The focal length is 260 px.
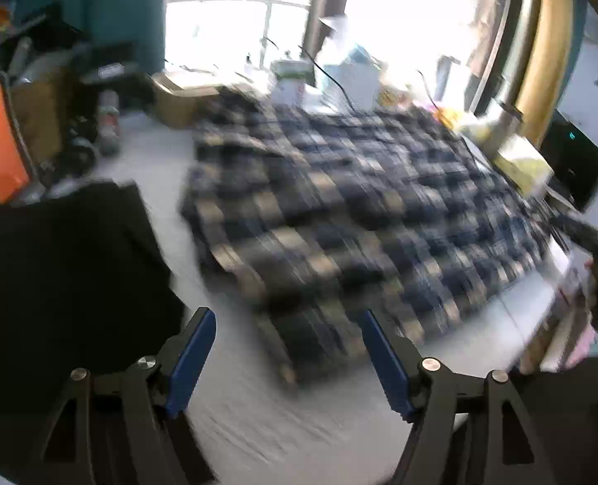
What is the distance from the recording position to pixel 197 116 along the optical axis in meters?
0.305

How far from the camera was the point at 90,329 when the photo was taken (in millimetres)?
103

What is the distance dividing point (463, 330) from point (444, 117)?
55.3cm

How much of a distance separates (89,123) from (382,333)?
0.367 m

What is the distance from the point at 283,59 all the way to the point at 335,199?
28.1 centimetres

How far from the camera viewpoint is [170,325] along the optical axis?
130 mm

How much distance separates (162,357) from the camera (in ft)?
0.234

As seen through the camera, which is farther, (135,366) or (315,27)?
(315,27)

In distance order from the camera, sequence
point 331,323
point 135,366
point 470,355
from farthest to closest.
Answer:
point 470,355
point 331,323
point 135,366

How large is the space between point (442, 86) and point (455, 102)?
0.166 metres

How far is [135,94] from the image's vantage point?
0.274 metres

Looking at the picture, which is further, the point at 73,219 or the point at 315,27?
the point at 315,27

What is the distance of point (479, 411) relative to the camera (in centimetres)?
5.3

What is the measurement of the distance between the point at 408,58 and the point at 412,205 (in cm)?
232.5

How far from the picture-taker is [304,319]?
133 mm

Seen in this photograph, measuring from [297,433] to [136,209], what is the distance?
0.657 feet

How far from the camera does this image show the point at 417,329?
0.137 metres

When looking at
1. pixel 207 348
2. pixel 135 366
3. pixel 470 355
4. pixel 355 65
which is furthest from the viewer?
pixel 355 65

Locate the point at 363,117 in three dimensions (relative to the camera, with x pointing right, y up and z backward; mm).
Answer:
(113, 217, -396)

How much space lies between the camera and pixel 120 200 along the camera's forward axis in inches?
6.86

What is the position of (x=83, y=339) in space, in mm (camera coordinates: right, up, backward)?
(-121, -55, -98)

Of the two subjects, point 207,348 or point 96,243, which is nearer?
point 207,348

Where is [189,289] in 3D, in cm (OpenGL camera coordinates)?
(-7.3, -3.1, -15.7)
